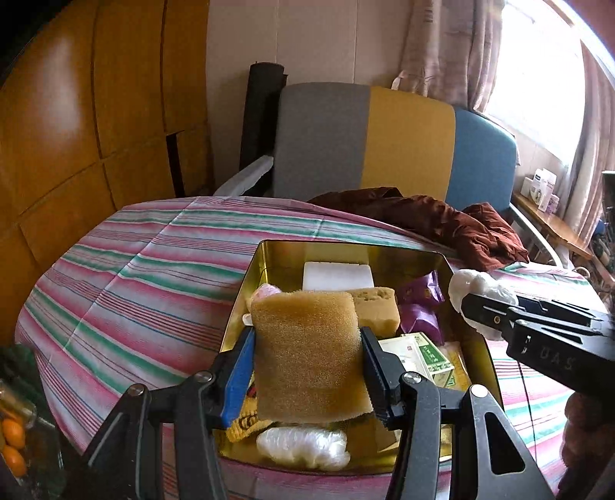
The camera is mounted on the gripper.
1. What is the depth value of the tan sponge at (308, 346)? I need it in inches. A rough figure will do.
Roughly 4 in.
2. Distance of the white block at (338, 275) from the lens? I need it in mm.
328 mm, roughly.
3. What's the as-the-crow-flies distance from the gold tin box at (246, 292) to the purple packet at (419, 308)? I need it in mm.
Roughly 214 mm in a straight line.
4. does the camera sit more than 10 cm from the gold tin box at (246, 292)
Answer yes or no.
yes
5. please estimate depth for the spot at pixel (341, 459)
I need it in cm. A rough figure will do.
I'd estimate 14 cm.
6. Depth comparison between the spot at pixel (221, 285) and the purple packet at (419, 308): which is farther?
The spot at pixel (221, 285), by depth.
